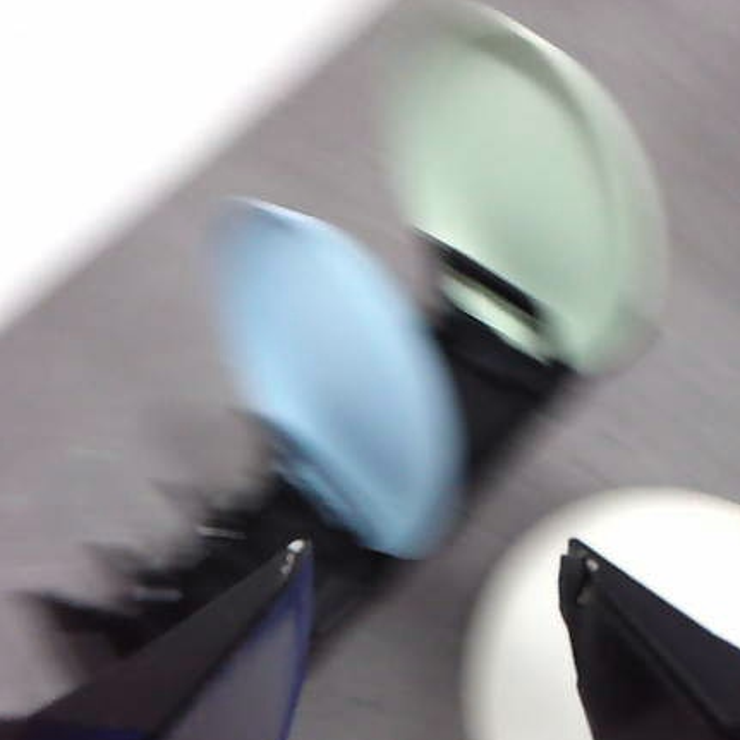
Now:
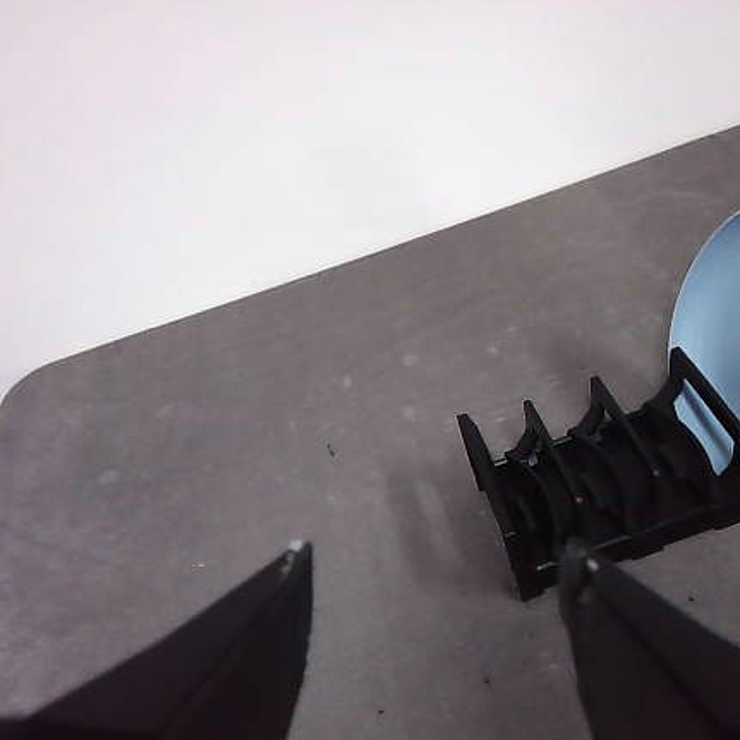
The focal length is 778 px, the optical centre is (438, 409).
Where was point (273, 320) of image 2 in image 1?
out of view
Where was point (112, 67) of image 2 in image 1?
out of view
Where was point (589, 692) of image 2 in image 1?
on the gripper
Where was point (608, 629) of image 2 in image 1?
on the gripper
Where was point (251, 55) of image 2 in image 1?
out of view
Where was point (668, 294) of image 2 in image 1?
hidden
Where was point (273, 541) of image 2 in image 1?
out of view
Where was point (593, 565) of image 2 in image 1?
on the gripper
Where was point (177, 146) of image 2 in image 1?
out of view
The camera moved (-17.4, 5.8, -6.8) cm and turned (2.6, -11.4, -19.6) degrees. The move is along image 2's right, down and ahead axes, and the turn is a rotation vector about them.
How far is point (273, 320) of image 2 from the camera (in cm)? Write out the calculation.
Same point in image 1: out of view, so can't triangulate
Depth by eye ≈ 84.2 cm
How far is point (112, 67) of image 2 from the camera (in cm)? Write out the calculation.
Same point in image 1: out of view, so can't triangulate
Depth by eye ≈ 70.2 cm
